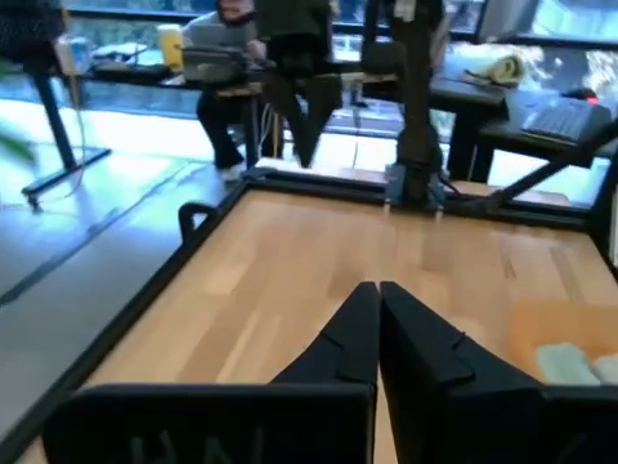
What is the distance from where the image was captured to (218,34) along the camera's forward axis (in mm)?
2183

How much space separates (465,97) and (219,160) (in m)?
1.932

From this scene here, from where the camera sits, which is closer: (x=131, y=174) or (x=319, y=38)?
(x=319, y=38)

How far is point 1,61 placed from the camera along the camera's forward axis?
2285 millimetres

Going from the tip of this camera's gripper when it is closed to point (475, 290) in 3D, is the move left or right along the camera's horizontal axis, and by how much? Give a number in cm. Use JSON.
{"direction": "right", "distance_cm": 25.5}

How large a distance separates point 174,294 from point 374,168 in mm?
609

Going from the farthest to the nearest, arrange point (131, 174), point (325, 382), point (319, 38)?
point (131, 174)
point (319, 38)
point (325, 382)

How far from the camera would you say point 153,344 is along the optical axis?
0.561 meters

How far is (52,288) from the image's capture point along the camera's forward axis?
6.173ft

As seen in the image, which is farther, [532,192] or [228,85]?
[532,192]

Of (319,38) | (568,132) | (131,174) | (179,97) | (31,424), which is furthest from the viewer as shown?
(179,97)

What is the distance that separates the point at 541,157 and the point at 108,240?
6.624ft

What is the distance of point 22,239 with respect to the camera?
2.223 meters

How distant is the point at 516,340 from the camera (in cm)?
52.8

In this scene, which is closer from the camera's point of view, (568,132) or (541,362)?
(541,362)

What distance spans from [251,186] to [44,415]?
0.595 m

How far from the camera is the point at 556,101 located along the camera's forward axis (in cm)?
135.2

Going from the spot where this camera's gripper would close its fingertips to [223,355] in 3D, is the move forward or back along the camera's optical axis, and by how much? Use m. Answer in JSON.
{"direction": "forward", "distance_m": 0.437}

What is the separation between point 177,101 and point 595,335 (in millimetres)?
3690

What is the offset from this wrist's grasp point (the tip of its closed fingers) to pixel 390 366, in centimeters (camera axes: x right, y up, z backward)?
(-0.1, -0.7, 2.6)

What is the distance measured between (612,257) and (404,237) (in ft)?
1.255

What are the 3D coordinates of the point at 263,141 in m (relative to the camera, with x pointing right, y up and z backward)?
(-0.266, 0.536, -2.496)

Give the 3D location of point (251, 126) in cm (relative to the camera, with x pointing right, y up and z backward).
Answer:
(-32.7, 60.6, -244.1)

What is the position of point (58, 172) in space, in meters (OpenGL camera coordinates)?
(-1.697, 0.406, -2.931)

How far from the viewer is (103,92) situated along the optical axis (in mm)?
3760

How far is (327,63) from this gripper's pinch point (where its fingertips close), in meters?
0.315

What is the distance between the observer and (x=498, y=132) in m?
1.160
